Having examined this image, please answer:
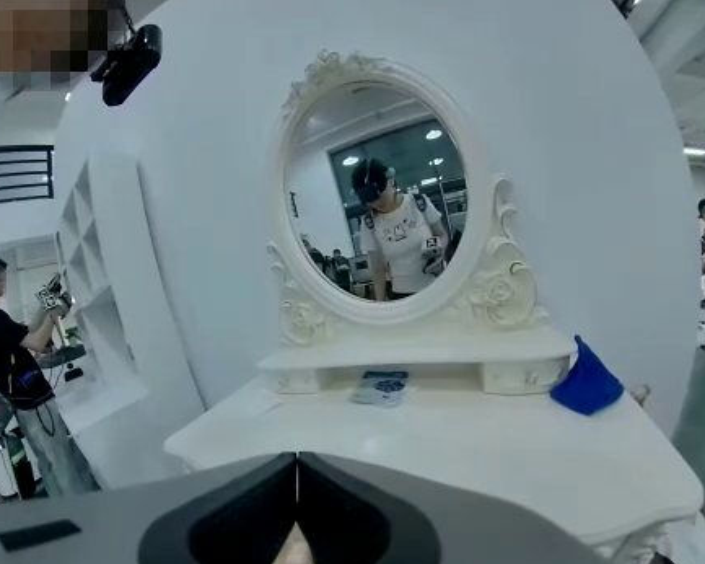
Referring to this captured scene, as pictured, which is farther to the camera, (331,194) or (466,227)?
(331,194)

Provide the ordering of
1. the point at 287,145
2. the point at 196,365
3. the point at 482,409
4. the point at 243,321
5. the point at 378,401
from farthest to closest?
the point at 196,365, the point at 243,321, the point at 287,145, the point at 378,401, the point at 482,409

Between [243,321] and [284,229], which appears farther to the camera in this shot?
[243,321]

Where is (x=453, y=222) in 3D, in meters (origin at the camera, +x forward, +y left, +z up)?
(0.575, -0.233, 0.139)

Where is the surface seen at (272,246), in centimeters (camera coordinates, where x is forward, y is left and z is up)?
(68.6, 22.4, 10.5)

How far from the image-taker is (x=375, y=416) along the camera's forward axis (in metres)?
0.46

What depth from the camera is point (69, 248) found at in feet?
3.04

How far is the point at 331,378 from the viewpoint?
61.7 cm

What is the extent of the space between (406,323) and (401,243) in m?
0.19

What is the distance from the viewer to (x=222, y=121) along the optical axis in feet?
2.38

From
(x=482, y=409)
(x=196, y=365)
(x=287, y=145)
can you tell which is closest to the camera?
(x=482, y=409)

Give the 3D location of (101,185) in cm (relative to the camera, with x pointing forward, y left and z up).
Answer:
(73.1, 105.7, 49.9)

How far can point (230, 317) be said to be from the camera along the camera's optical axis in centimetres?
83.0

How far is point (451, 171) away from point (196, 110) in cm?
92.4

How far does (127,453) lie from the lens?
1.897 ft

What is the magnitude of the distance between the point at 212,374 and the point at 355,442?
33.20 inches

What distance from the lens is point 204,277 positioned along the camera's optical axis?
0.85 meters

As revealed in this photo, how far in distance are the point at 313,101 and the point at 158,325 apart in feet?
3.47

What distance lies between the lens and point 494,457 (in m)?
0.30

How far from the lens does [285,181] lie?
0.68 metres

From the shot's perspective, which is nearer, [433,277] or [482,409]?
[482,409]

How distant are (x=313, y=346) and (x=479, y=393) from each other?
0.44 meters

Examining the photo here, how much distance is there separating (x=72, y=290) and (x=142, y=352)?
921mm
